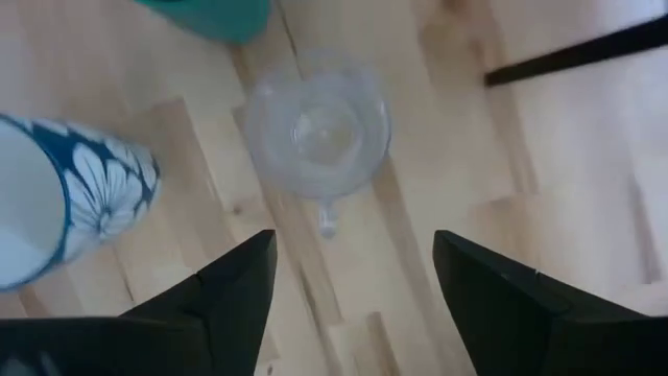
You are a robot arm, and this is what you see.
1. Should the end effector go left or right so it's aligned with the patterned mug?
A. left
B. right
A
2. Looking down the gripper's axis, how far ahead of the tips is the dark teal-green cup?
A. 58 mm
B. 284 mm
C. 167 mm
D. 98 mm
D
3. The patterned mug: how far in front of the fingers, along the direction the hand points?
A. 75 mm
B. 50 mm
B
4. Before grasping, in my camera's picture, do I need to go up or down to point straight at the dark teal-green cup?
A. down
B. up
B
